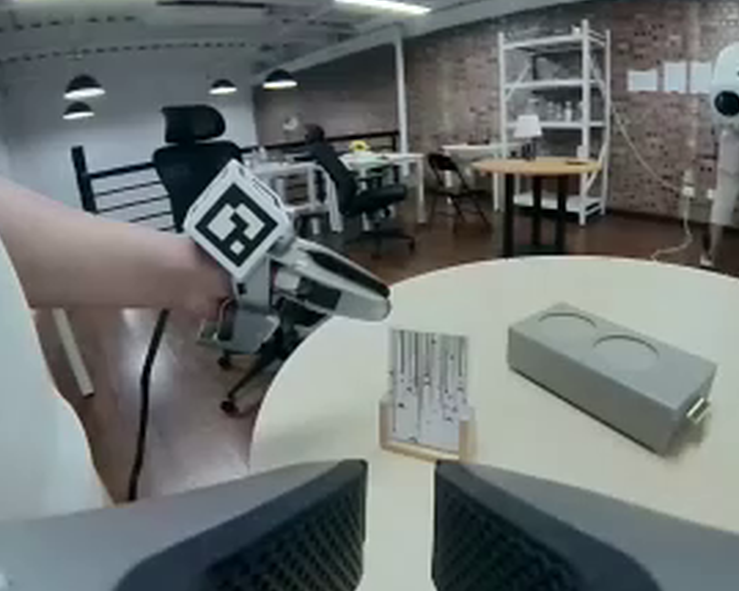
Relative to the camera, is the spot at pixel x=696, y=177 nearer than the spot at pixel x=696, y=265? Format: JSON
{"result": false}

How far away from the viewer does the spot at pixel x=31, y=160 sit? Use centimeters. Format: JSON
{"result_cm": 436}

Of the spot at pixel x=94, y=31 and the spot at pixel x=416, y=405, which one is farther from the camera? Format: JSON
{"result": "spot at pixel x=94, y=31"}

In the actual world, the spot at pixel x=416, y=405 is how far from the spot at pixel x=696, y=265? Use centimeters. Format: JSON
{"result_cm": 308}

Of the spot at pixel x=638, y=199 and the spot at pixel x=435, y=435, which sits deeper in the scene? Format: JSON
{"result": "spot at pixel x=638, y=199"}

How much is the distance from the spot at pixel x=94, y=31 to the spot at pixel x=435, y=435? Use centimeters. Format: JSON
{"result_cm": 601}

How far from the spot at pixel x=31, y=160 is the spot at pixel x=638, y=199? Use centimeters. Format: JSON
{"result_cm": 704}

